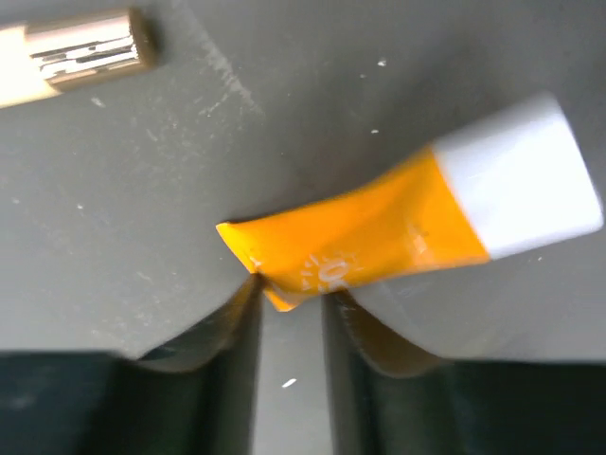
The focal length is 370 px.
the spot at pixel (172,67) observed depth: 12 cm.
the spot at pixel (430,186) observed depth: 11 cm.
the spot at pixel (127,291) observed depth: 15 cm.
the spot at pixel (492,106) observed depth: 12 cm.
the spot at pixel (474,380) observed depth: 3 cm.
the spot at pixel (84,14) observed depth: 11 cm.
